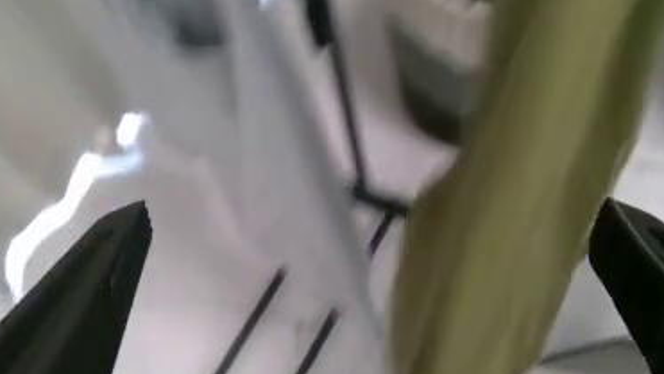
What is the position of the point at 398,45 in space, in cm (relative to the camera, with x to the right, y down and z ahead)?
(12.7, -26.8, 114.6)

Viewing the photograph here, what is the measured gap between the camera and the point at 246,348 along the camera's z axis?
1132mm

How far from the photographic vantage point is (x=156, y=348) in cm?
116.7

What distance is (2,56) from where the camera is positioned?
3.766ft

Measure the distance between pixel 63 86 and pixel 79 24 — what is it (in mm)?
139

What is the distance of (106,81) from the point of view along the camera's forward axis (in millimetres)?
1378

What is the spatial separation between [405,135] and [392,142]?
34 mm

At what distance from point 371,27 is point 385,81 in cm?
19.6

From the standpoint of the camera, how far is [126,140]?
4.893 feet

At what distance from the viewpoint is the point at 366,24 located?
5.145 feet

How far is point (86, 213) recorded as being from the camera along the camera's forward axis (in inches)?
54.20

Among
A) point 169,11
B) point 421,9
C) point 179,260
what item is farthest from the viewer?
point 179,260

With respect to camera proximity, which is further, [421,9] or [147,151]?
[147,151]

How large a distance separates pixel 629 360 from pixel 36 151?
3.998 ft

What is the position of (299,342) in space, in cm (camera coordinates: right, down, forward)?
(-6.2, 30.6, 111.9)

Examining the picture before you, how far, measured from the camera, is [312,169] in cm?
54.6

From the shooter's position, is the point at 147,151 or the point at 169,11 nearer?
the point at 169,11

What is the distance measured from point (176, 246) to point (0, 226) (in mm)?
394

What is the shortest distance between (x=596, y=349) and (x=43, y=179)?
119.1cm

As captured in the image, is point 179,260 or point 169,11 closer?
point 169,11

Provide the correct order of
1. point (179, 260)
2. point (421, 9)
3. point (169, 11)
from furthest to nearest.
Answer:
point (179, 260) > point (421, 9) > point (169, 11)

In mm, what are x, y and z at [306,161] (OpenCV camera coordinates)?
(-23, -21, 537)

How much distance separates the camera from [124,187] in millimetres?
1412
